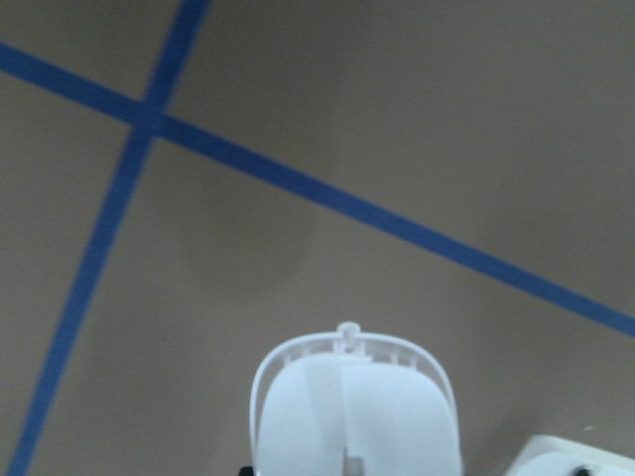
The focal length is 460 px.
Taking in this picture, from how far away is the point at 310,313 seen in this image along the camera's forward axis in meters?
0.24

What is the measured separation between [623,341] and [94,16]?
315mm

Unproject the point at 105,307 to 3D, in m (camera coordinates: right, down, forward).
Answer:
(-0.105, 0.034, 0.227)

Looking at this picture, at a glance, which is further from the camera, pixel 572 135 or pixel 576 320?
pixel 576 320

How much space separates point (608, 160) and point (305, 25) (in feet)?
0.52

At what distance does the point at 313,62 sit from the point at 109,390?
197mm

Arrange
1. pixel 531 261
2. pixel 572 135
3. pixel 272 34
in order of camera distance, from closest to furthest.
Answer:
1. pixel 272 34
2. pixel 572 135
3. pixel 531 261

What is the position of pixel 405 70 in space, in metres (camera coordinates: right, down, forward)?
(0.038, -0.073, 0.198)

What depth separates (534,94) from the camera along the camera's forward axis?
0.21 m

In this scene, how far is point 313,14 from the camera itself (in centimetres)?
18.6

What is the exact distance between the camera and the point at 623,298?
25.6 cm

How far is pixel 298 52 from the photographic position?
0.19 metres

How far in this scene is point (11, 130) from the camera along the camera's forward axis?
0.629 feet

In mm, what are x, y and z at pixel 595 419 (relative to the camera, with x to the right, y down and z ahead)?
(176, 114, 290)

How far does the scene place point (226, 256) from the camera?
0.22 m

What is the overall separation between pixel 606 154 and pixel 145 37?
0.21m

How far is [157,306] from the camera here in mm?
230

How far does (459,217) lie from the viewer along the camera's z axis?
22.7 centimetres

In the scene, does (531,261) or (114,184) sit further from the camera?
(531,261)

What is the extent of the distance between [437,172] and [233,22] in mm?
110

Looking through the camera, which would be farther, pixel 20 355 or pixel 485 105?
pixel 20 355

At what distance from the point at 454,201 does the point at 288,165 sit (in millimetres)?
83

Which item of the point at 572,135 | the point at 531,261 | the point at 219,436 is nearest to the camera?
the point at 572,135
